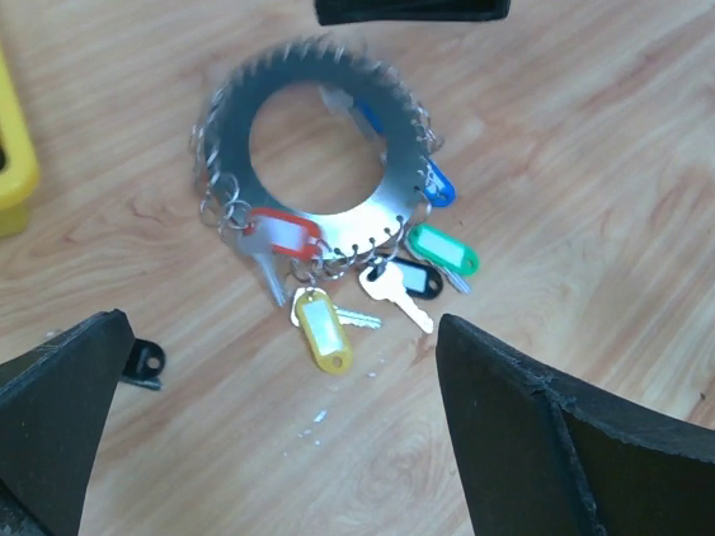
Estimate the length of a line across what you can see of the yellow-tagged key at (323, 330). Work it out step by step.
Physical span ≈ 4.9 cm
Edge pixels: (306, 290), (341, 372)
Apparent span = √((341 - 306)² + (372 - 290)²) = 89 px
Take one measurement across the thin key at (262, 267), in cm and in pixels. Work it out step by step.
Physical span ≈ 4.4 cm
Edge pixels: (249, 235), (279, 305)
Apparent span = √((279 - 249)² + (305 - 235)²) = 76 px
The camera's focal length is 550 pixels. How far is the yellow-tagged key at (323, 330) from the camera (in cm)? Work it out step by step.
Depth = focal length × physical span / apparent span = 550 × 4.9 / 89 = 30.3 cm
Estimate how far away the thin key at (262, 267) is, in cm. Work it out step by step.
Depth = focal length × physical span / apparent span = 550 × 4.4 / 76 = 31.8 cm
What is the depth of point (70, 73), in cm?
35.5
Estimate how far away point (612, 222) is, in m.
0.384
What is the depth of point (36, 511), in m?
0.099
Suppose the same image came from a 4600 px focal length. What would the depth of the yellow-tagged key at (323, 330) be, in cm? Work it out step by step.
Depth = focal length × physical span / apparent span = 4600 × 4.9 / 89 = 253.3 cm
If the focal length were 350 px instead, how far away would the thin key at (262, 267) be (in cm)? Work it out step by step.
Depth = focal length × physical span / apparent span = 350 × 4.4 / 76 = 20.3 cm
